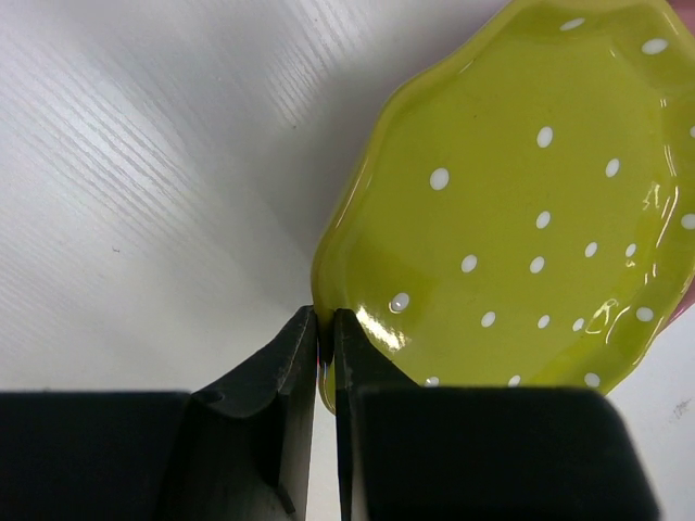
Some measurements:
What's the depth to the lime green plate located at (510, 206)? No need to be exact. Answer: Around 17 centimeters.
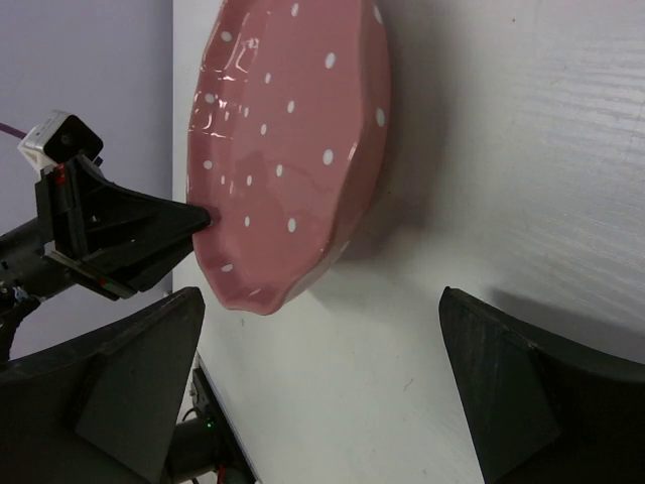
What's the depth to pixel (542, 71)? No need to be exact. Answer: Around 13 centimeters.
